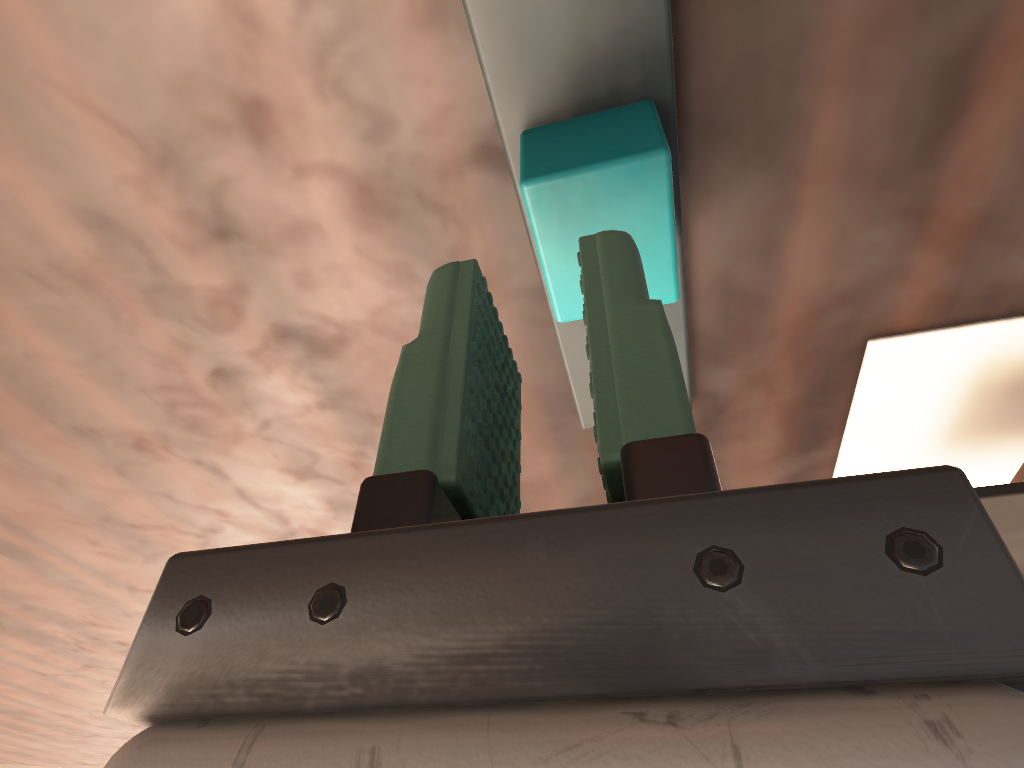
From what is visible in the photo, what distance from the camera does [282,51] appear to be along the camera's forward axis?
0.534 feet

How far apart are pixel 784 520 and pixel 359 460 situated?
272 mm

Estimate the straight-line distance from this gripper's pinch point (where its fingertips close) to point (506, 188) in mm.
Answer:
79

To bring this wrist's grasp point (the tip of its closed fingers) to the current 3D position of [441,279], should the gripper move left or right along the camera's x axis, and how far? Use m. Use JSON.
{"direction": "left", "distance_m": 0.021}

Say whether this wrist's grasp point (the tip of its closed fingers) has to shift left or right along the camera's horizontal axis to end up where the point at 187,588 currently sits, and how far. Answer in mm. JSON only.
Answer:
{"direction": "left", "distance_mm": 48}

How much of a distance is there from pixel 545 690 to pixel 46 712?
3.123 ft

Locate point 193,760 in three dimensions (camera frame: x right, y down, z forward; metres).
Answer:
(-0.032, 0.038, 0.060)

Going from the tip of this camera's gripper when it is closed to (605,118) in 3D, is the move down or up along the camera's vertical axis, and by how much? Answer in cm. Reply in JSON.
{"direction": "up", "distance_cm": 5.7}

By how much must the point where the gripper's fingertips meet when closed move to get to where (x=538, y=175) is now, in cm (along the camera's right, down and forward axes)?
(-0.1, -3.8, 2.0)

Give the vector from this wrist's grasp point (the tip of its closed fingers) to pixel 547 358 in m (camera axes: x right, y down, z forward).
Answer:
(0.007, 0.004, 0.121)

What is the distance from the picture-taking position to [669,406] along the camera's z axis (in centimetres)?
8.2

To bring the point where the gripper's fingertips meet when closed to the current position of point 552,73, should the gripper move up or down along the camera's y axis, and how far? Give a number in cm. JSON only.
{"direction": "up", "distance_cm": 6.8}

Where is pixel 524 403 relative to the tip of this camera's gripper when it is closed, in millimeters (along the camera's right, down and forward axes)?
(-2, 24, 143)

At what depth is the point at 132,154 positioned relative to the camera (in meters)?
0.186

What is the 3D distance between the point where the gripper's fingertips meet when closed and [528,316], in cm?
10.4

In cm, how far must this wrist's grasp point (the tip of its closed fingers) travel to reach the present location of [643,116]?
6.7

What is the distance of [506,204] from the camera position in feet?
0.646

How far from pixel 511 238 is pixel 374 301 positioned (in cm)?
6.0

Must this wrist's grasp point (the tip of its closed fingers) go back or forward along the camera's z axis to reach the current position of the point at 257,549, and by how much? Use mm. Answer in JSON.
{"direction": "back", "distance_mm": 54}

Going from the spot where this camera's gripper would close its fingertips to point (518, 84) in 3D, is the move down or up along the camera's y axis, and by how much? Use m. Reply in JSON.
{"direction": "up", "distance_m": 0.066}
